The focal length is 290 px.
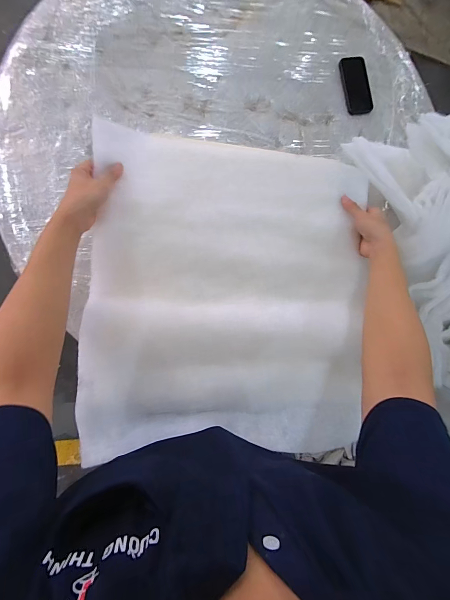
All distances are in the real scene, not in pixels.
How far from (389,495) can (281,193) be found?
48.9 cm

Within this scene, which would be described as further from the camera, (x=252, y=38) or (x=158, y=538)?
(x=252, y=38)

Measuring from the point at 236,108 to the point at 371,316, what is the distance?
60.6 centimetres

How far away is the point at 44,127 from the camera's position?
635mm

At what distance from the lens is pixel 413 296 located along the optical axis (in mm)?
600

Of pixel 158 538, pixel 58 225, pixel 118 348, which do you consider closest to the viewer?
pixel 158 538

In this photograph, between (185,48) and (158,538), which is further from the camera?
(185,48)

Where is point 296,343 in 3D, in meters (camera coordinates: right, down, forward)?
(0.138, 0.082, 0.554)

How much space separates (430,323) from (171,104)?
0.773 metres

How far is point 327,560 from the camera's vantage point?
7.62 inches

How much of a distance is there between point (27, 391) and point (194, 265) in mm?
308

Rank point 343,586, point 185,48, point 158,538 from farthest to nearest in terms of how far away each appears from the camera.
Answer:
point 185,48
point 158,538
point 343,586

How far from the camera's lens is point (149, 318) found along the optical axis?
0.508 metres

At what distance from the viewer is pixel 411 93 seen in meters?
0.796

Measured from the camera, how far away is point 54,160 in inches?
25.04

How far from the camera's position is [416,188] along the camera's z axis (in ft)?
2.108

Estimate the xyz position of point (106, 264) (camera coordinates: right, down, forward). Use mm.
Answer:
(-201, -62, 491)

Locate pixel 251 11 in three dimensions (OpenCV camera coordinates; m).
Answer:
(0.067, -0.731, 0.704)

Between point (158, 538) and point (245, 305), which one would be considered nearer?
point (158, 538)

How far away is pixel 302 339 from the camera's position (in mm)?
555

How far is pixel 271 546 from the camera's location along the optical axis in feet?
0.674

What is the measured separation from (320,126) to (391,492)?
0.811 m

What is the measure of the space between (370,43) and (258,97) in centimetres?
36.6
